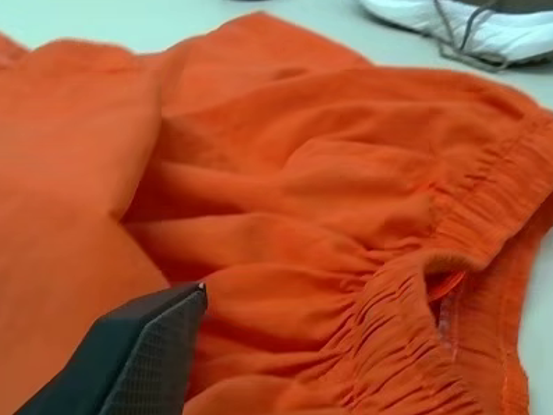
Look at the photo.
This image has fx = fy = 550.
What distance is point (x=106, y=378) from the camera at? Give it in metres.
0.067 m
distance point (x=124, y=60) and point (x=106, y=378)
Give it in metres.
0.265 m
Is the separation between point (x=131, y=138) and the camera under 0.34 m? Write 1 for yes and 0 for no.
1
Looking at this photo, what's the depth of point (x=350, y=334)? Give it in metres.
0.151 m
